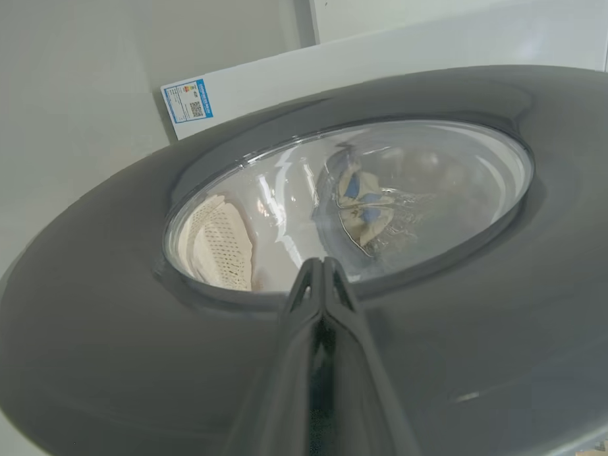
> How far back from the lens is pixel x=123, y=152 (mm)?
557
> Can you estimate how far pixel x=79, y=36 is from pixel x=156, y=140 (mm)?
193
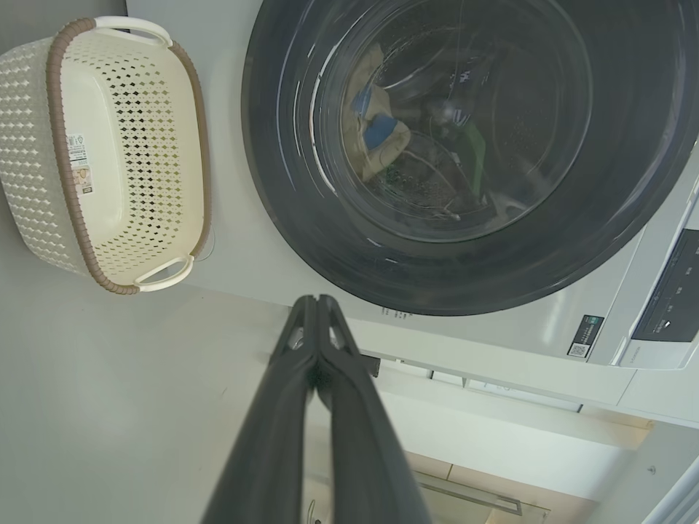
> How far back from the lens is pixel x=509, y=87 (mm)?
414
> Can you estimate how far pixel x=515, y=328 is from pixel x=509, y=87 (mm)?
302
